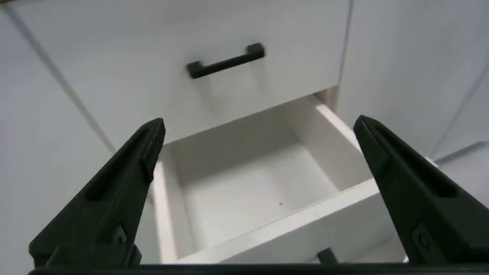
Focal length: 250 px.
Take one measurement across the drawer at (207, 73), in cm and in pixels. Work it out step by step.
Actual size ≈ 39.2 cm
Opposite edges: (61, 73), (338, 73)
Size in the image = 338 − 61 = 277 px
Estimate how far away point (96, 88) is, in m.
0.295
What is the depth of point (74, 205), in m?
0.074
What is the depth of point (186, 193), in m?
0.510
